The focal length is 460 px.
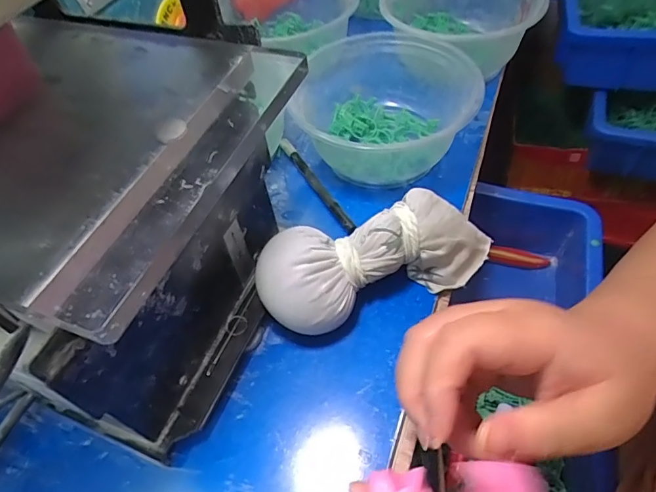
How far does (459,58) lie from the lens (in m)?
0.34

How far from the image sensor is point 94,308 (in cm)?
12.3

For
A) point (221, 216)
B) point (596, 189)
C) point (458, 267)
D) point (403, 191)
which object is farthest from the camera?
point (596, 189)

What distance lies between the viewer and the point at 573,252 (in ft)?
1.39

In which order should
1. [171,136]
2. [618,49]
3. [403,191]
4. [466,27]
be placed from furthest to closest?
[618,49], [466,27], [403,191], [171,136]

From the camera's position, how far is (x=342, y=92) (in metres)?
0.39

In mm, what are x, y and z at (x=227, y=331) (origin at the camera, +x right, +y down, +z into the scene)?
(-59, 50, 269)

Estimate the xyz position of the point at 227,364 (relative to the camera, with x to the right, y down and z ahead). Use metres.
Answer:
(-0.057, 0.067, 0.257)

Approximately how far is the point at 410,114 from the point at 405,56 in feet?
0.15

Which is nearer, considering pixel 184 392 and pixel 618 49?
pixel 184 392

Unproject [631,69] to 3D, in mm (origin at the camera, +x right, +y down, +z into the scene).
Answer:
(335, -194, 504)

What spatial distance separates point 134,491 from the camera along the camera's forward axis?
9.30 inches

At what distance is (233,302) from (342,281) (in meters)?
0.07

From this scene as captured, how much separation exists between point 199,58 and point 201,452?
0.20 m

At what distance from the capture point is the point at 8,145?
0.17 m

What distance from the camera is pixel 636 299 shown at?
9.71 inches

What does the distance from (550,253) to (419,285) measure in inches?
8.89

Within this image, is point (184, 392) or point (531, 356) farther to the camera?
point (184, 392)

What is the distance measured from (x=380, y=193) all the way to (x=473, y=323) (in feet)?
0.57

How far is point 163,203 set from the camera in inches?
5.55

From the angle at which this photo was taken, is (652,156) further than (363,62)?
Yes

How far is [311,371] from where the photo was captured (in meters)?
0.27

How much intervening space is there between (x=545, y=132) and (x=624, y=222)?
18.3cm
